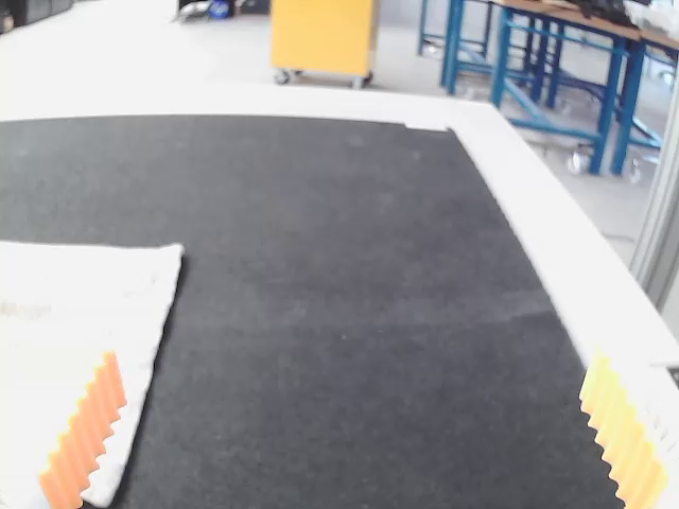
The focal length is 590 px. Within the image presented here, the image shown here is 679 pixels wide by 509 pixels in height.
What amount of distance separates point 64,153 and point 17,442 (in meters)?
0.550

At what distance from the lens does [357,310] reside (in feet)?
1.535

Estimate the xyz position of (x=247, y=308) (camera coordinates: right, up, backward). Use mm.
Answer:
(-79, -32, -457)

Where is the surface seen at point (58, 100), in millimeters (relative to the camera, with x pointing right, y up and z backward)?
(-583, 338, -1000)

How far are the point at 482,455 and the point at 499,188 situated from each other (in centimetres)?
45.5

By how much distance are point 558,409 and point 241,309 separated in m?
0.254

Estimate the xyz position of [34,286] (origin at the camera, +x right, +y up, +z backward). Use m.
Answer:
(-0.273, -0.017, -0.442)

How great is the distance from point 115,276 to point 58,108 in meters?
0.666

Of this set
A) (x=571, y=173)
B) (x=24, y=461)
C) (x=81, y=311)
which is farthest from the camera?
(x=571, y=173)

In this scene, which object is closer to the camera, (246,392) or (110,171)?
(246,392)

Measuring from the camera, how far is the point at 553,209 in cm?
68.3

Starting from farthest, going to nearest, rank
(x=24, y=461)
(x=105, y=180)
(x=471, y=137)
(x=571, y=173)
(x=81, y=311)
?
(x=571, y=173)
(x=471, y=137)
(x=105, y=180)
(x=81, y=311)
(x=24, y=461)

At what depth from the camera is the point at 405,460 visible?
33.4cm

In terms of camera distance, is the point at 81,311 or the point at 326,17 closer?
the point at 81,311

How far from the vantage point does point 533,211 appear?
0.671 metres

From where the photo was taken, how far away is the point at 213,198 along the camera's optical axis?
62.6 cm

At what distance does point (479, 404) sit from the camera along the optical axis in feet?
1.256

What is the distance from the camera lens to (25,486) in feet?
0.887

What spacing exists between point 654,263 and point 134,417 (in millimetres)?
810

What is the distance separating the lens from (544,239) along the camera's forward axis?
60.8 cm

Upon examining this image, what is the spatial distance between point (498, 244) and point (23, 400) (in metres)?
0.468

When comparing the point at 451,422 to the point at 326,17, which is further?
the point at 326,17

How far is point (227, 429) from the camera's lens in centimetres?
34.4
